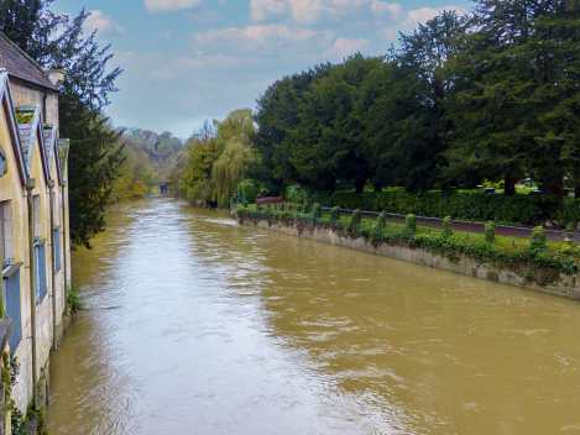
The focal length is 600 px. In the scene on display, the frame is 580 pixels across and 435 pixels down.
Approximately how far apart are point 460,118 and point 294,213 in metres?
13.8

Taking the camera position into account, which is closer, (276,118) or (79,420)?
(79,420)

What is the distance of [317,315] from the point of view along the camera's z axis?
17.0 meters

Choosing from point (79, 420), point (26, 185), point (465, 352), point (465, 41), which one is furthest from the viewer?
point (465, 41)

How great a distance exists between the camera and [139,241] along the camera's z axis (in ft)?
113

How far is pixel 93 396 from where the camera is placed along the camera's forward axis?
34.6 ft

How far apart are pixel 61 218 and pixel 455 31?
82.9ft

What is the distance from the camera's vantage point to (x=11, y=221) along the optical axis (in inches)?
292

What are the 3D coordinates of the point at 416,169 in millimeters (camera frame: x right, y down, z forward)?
(7060, -2670, 34005)

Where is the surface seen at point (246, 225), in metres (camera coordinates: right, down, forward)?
(-3.39, 0.63, 46.84)

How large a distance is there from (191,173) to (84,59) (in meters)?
46.8

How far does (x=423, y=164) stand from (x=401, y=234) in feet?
24.9

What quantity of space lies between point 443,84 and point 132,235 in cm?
2077

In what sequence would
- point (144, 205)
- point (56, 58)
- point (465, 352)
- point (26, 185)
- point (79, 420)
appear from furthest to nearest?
point (144, 205) > point (56, 58) > point (465, 352) > point (79, 420) > point (26, 185)

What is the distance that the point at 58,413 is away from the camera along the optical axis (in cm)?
978

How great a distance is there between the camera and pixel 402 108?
34.6 meters

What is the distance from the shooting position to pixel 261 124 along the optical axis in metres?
54.3

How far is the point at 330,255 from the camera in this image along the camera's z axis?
3022 cm

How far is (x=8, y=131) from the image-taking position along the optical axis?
265 inches

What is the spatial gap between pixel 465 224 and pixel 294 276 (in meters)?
10.4

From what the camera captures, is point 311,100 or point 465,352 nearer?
point 465,352

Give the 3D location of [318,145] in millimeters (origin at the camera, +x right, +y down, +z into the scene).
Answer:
(1988, -5083, 42353)

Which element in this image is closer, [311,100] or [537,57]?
[537,57]
